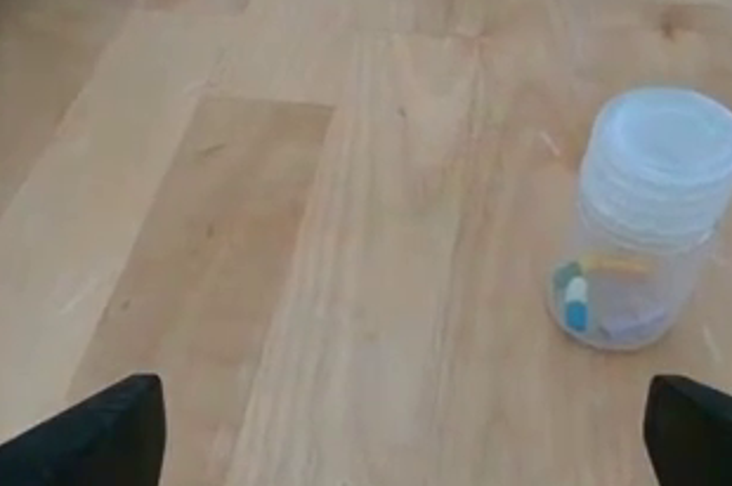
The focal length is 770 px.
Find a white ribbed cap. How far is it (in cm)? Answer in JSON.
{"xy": [667, 152], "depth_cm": 15.8}
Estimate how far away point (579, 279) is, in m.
0.19
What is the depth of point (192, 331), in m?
0.21
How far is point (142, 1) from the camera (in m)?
0.31
